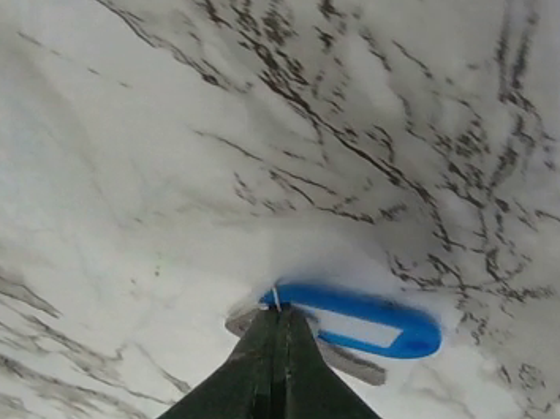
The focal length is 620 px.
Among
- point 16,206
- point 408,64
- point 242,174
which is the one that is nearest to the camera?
point 408,64

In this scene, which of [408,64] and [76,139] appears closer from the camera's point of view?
[408,64]

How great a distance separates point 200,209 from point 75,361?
0.326 ft

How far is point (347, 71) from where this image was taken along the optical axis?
109 mm

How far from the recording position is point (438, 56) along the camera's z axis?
0.104 meters

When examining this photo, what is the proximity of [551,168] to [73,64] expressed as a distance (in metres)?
0.092

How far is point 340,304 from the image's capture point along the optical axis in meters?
0.159

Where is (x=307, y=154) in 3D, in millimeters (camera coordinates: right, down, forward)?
(6, -11, 124)

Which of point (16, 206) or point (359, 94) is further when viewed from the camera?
point (16, 206)

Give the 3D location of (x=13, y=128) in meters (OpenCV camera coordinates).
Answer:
(-0.056, -0.017, 0.133)

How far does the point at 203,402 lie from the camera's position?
0.089m

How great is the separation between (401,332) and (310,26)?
9.1 centimetres

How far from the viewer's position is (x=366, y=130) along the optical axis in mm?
118

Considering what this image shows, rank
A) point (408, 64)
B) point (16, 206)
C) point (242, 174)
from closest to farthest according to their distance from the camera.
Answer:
point (408, 64)
point (242, 174)
point (16, 206)

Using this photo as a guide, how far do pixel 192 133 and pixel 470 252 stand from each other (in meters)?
0.066

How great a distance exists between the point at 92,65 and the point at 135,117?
1.3 centimetres

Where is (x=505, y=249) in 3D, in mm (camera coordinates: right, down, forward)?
(50, 9, 135)

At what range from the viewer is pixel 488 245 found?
0.135m

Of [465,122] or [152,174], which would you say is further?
[152,174]

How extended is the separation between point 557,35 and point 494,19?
0.010 meters

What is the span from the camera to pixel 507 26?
9.8 centimetres

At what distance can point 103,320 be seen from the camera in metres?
0.186

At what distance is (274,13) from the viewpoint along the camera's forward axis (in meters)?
0.103
